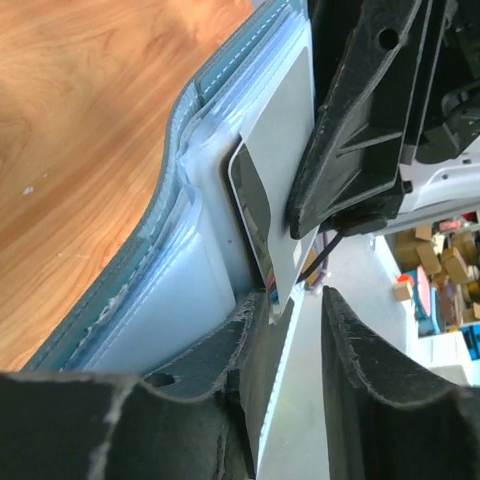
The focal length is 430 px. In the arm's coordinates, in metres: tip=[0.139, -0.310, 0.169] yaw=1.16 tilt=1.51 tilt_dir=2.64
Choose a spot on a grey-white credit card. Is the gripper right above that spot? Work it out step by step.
Grey-white credit card: pixel (276, 131)
Spot straight below the gripper: (27, 366)
Offset right in the picture ~ -0.046 m (measured in the arm's xy plane; from this camera angle, the point appears right of the landing spot)
Offset up in the picture ~ 0.026 m
Picture right, in the arm's axes = (cos(yaw), sin(yaw)) = (cos(1.16), sin(1.16)) = (0.399, 0.917)
Picture up, in the arm's axes = (-sin(yaw), cos(yaw)) = (-0.917, 0.399)
Move = offset right * picture right + offset up * picture up = -0.046 * (0.399, 0.917) + 0.026 * (-0.917, 0.399) = (-0.042, -0.032) m
Goal = tip + move = (0.139, -0.310) + (-0.042, -0.032) = (0.097, -0.342) m
Length of the move = sqrt((-0.042)**2 + (-0.032)**2) = 0.053 m
Lined up (within 0.02 m)? 0.053 >= 0.02, so no
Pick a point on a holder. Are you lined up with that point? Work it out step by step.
Holder: pixel (168, 251)
Spot straight below the gripper: (27, 366)
Offset right in the picture ~ -0.060 m (measured in the arm's xy plane; from this camera angle, the point appears right of the landing spot)
Offset up in the picture ~ -0.015 m (measured in the arm's xy plane; from this camera angle, the point appears above the landing spot)
Picture right, in the arm's axes = (cos(yaw), sin(yaw)) = (cos(1.16), sin(1.16)) = (0.399, 0.917)
Picture up, in the arm's axes = (-sin(yaw), cos(yaw)) = (-0.917, 0.399)
Move = offset right * picture right + offset up * picture up = -0.060 * (0.399, 0.917) + (-0.015) * (-0.917, 0.399) = (-0.010, -0.061) m
Goal = tip + move = (0.139, -0.310) + (-0.010, -0.061) = (0.129, -0.371) m
Length of the move = sqrt((-0.010)**2 + (-0.061)**2) = 0.062 m
Lined up (within 0.02 m)? 0.062 >= 0.02, so no
